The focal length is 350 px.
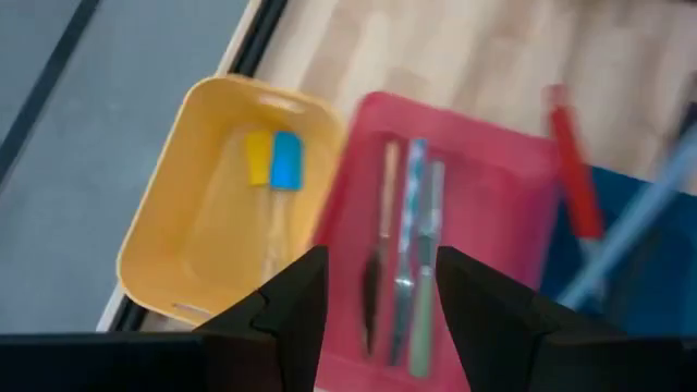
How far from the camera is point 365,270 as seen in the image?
351 mm

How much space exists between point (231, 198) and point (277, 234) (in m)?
0.061

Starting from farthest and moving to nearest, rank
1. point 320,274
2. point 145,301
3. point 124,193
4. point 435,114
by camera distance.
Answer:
point 124,193
point 435,114
point 145,301
point 320,274

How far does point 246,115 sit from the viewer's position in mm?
358

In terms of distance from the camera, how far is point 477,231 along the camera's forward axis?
0.358 meters

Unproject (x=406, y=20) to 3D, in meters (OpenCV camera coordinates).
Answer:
(0.062, -0.203, 0.397)

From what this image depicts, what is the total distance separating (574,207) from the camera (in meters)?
0.293

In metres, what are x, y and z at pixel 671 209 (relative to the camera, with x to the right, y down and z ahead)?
(0.297, 0.010, 0.324)

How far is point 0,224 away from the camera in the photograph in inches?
49.60

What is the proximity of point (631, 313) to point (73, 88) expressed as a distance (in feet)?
5.748

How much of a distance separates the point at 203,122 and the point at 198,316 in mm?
173

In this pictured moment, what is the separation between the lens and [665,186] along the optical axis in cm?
26.9

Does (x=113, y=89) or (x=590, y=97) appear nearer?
(x=590, y=97)

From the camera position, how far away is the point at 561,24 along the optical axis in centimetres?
39.2

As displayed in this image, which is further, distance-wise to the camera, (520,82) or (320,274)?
(520,82)

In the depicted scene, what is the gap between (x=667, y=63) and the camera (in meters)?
0.383

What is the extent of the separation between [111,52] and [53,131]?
0.367m
